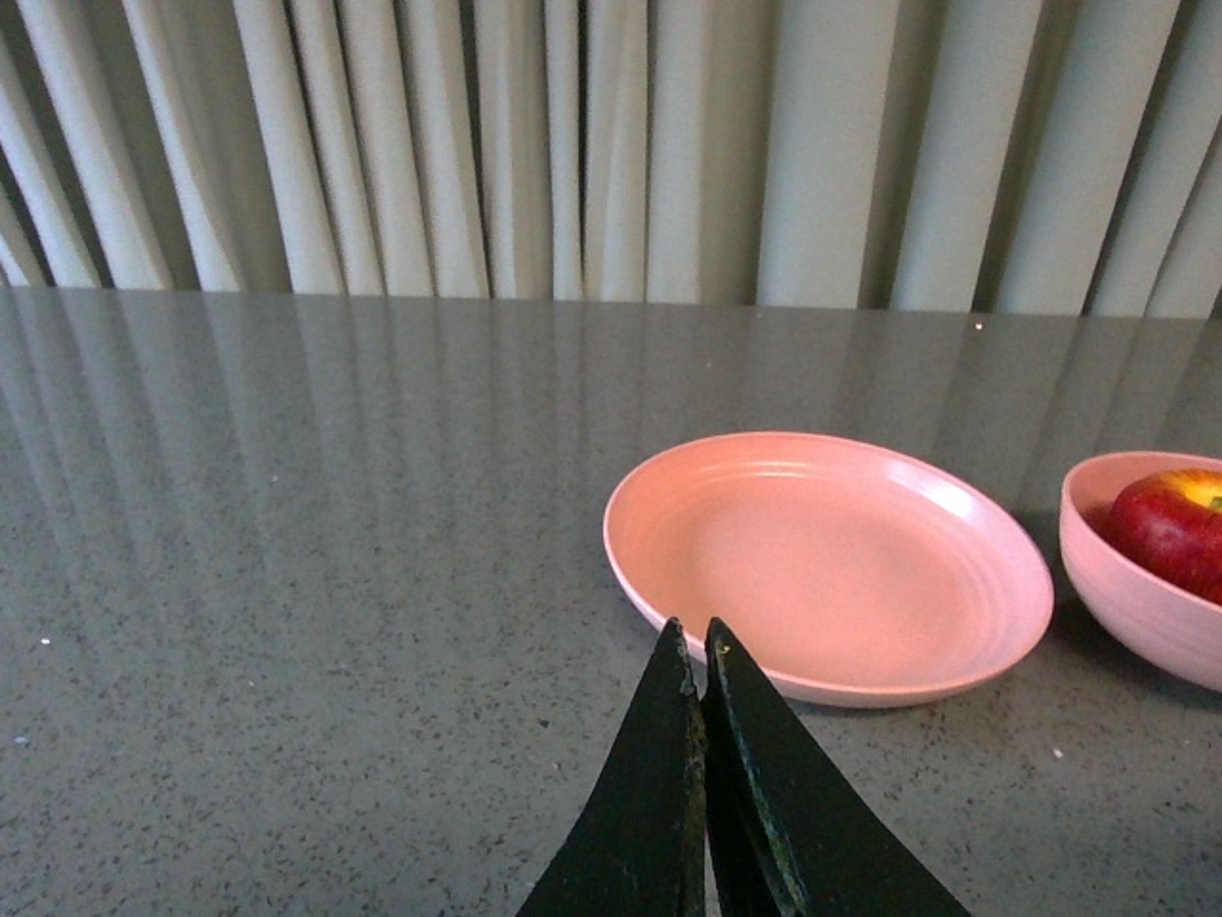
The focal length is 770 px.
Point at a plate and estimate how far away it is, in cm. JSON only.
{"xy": [821, 564], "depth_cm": 36.9}
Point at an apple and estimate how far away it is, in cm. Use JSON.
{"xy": [1177, 528], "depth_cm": 30.6}
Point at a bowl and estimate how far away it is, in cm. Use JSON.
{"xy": [1137, 591], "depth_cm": 28.3}
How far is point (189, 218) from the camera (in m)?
0.697
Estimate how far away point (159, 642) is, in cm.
31.7
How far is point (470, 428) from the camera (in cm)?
49.6
